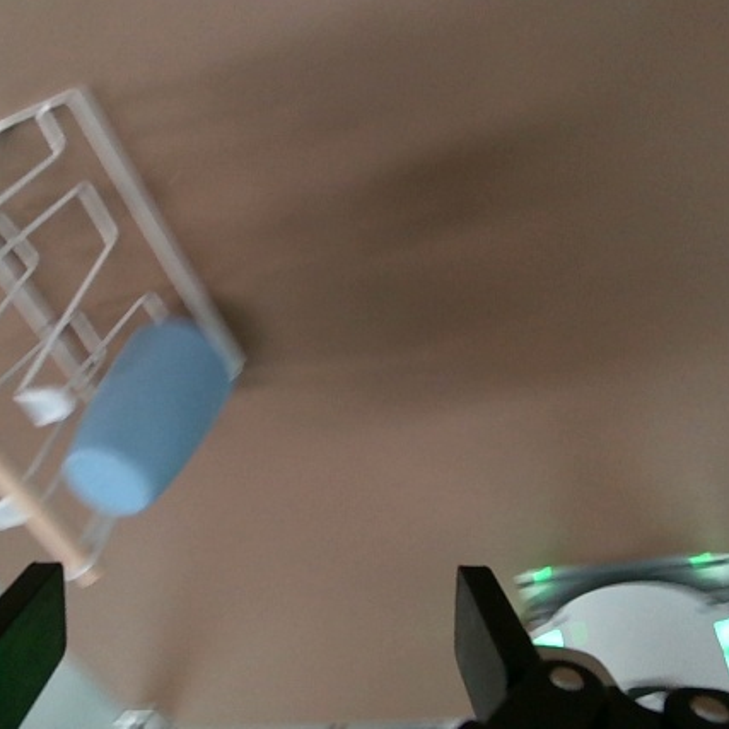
1. Should the end effector go left or right so it's aligned with the light-blue cup? Tell me briefly.
Left for the light-blue cup.
2. If the gripper moves 4 inches in the direction it points, is it still short of the light-blue cup, or not?
yes
3. What vertical jog, in the gripper's frame, puts the fingertips in line with the light-blue cup? Tell me briefly.
Estimate: 0.2 inches up.
